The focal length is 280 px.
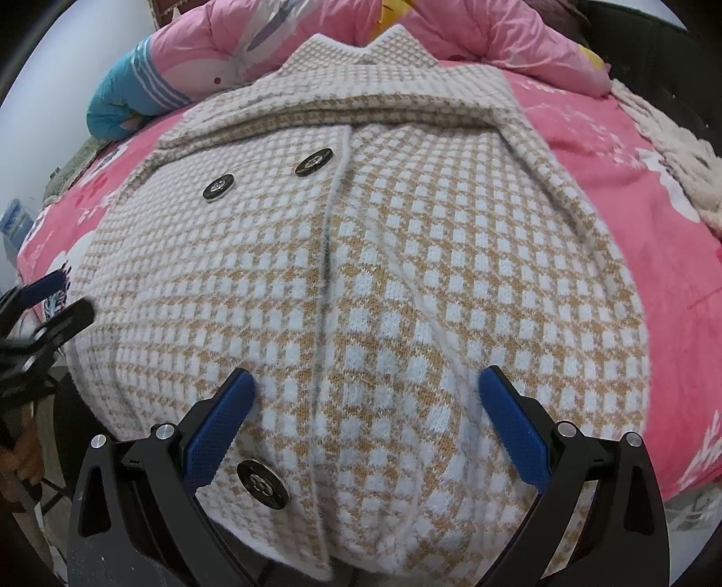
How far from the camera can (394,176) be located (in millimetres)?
144

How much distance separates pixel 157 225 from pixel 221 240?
8.6 cm

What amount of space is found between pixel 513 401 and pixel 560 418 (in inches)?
1.27

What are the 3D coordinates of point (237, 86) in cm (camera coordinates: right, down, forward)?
(-33.0, -54.3, 48.7)

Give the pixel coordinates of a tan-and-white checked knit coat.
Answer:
(361, 252)

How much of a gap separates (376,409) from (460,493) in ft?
0.14

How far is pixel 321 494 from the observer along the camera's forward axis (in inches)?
3.35

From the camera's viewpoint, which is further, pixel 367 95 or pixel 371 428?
pixel 367 95

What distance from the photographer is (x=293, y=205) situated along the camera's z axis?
13.0 cm

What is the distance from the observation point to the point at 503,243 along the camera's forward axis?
0.392 feet

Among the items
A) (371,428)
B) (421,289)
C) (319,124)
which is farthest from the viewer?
(319,124)

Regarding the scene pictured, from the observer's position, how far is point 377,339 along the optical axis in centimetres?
9.3

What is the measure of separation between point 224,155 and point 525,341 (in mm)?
245

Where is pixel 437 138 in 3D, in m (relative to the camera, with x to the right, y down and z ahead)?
(0.049, -0.115, 0.168)

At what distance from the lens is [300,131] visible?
0.18m

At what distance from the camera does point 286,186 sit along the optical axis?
0.14m

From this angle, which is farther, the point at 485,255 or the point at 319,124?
the point at 319,124

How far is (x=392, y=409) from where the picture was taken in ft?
0.30
